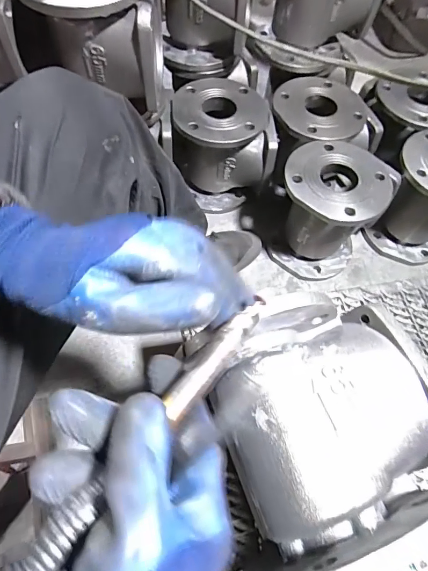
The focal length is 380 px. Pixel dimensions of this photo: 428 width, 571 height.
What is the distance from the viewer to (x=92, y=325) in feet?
0.690

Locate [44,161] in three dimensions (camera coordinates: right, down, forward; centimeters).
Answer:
(-13.8, -10.1, 31.0)

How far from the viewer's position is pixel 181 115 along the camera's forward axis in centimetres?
69.1

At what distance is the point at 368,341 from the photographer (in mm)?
345

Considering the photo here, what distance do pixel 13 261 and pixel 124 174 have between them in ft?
0.559

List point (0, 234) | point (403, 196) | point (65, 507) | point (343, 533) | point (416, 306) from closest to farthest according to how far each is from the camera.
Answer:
point (65, 507) → point (0, 234) → point (343, 533) → point (416, 306) → point (403, 196)

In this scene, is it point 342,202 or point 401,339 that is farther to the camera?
point 342,202

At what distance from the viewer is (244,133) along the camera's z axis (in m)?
0.681

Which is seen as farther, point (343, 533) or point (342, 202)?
point (342, 202)

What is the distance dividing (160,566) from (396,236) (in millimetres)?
783

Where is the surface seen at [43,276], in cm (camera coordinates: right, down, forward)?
(-9.5, -0.5, 21.2)

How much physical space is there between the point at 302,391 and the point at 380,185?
1.527 ft

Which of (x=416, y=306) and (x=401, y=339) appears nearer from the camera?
(x=401, y=339)

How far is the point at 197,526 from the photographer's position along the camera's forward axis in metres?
0.170

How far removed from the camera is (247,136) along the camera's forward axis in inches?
26.48

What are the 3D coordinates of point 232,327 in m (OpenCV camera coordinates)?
(0.011, 0.025, 0.226)

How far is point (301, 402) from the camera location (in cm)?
30.4

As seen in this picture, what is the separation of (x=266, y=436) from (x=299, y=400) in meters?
0.040

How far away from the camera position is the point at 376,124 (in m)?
0.728

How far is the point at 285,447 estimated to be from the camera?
29.3 cm

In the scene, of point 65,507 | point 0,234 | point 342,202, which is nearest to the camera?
point 65,507

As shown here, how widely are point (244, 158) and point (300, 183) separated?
0.153m

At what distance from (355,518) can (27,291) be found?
0.272m
